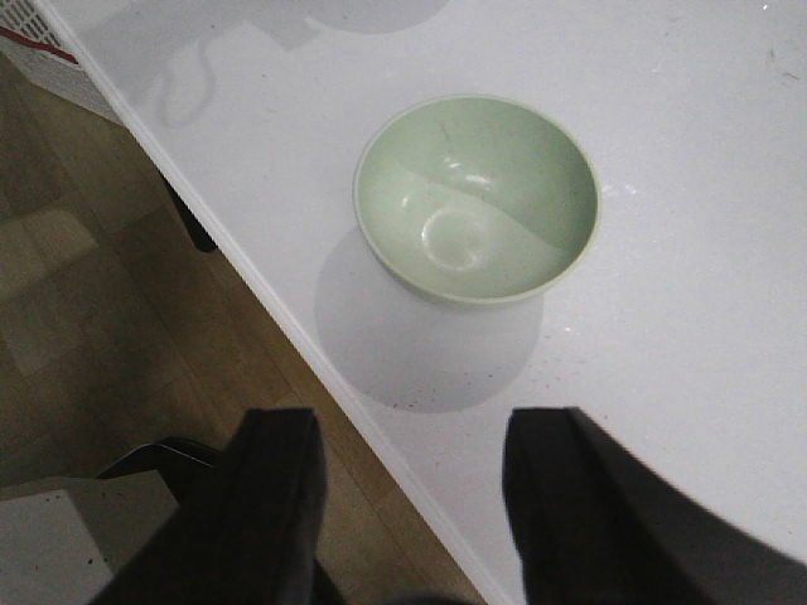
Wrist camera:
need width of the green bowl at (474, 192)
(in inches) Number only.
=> 5.1
